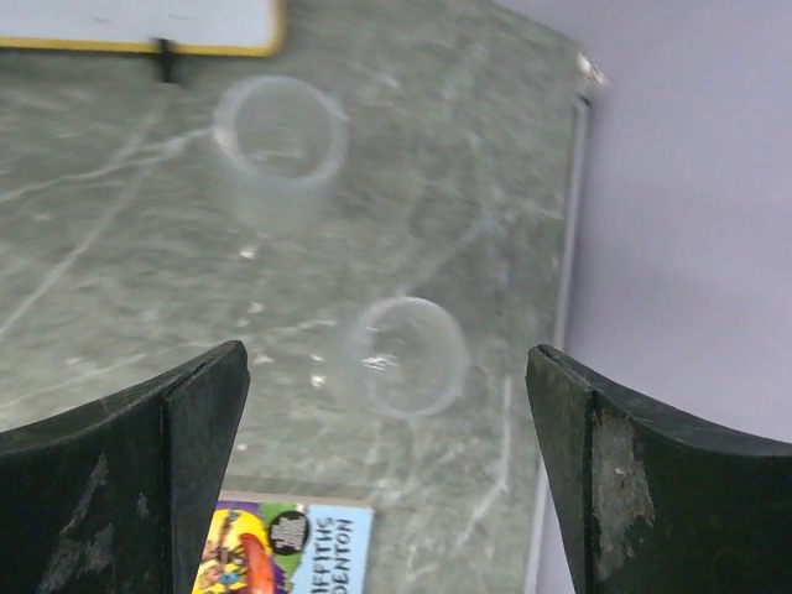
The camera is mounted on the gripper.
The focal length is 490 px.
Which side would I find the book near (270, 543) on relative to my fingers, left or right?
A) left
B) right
A
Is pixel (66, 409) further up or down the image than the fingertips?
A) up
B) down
B
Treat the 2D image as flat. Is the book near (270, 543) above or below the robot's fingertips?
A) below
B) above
A
